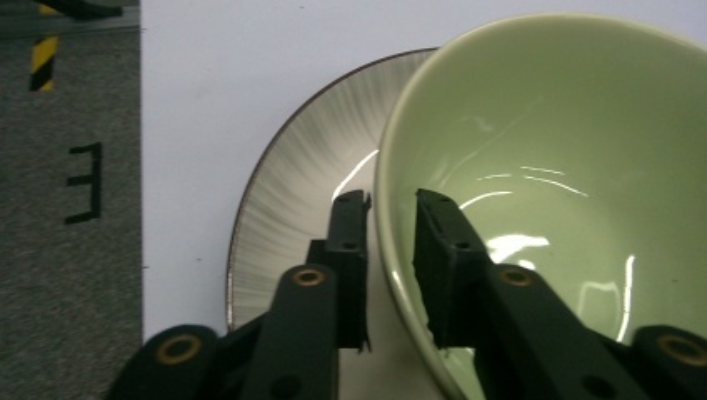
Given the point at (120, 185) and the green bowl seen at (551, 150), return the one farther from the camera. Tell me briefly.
The point at (120, 185) sits farther back.
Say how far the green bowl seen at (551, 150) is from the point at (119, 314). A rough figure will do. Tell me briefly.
Around 76 cm, point to point.
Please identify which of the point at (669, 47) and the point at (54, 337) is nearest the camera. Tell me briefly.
the point at (669, 47)
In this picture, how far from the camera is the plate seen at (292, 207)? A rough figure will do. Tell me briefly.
13 cm from the camera.
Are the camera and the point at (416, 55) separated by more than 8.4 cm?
Yep.
